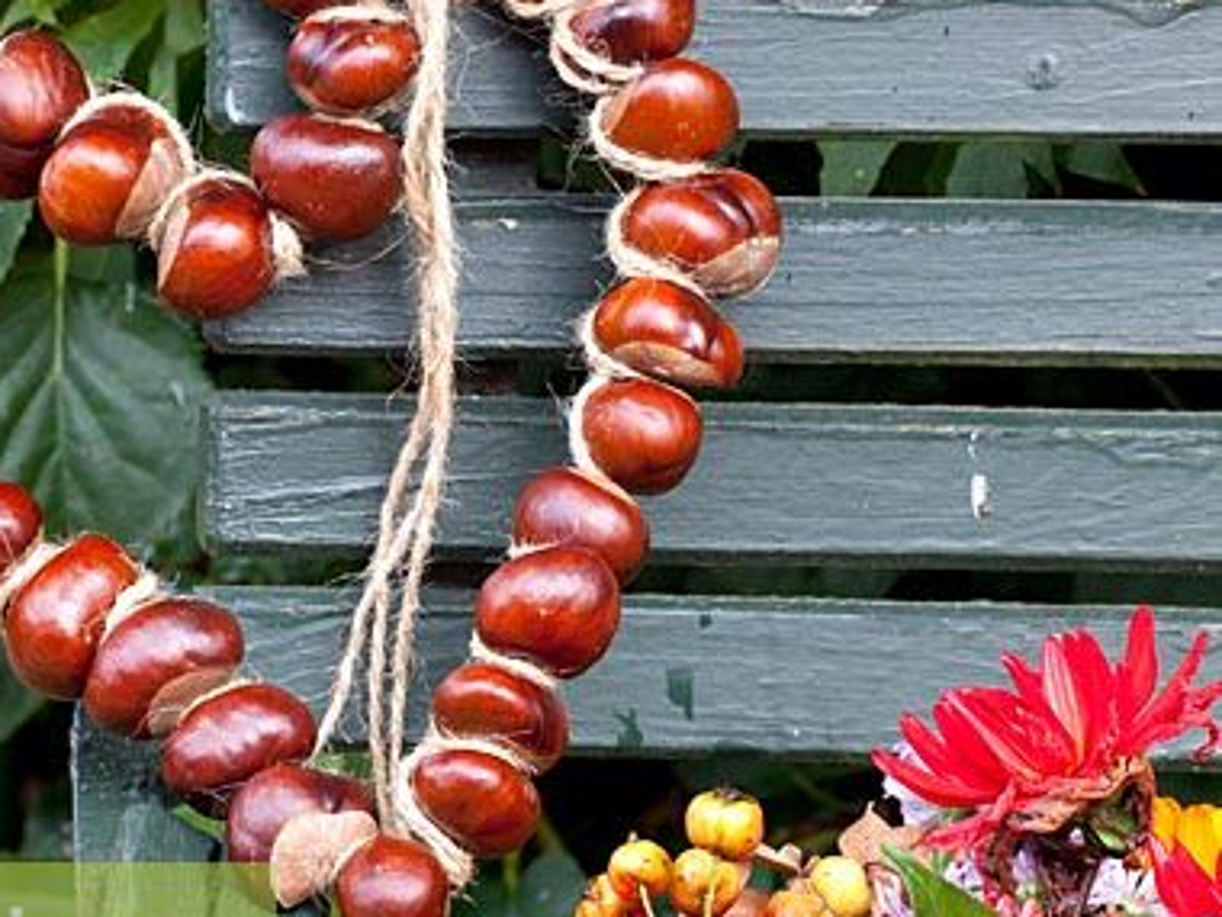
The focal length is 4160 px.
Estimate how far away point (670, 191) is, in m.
0.773
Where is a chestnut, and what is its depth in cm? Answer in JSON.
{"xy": [702, 230], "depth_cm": 76.9}
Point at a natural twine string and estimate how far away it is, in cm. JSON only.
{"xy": [429, 204], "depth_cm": 77.8}
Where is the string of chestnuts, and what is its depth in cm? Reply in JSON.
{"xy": [220, 275], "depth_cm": 77.2}
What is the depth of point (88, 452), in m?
0.968
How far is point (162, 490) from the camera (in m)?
0.966
